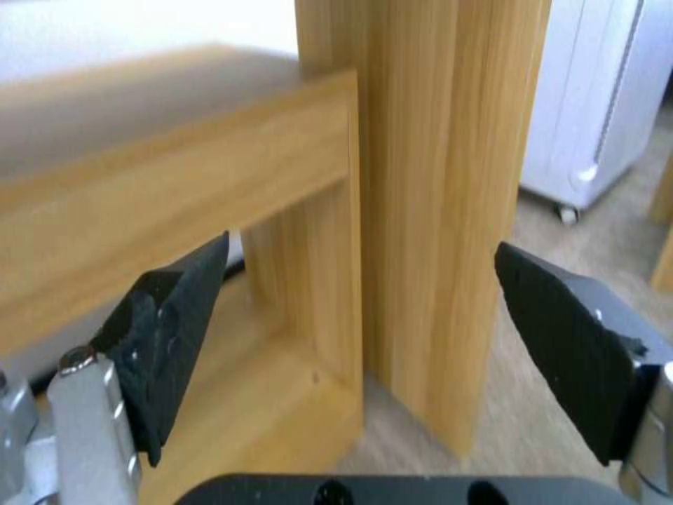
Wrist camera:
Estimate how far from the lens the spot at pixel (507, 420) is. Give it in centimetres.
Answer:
The spot at pixel (507, 420) sits about 68.2 cm away.
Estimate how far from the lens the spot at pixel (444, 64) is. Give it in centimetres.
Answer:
The spot at pixel (444, 64) sits about 37.9 cm away.
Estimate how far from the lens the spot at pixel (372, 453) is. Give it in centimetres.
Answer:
The spot at pixel (372, 453) sits about 61.6 cm away.
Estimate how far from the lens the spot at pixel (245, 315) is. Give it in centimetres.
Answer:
The spot at pixel (245, 315) sits about 80.2 cm away.
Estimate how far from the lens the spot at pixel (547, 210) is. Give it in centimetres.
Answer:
The spot at pixel (547, 210) sits about 114.5 cm away.
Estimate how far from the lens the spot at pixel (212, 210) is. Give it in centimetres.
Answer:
The spot at pixel (212, 210) sits about 30.5 cm away.
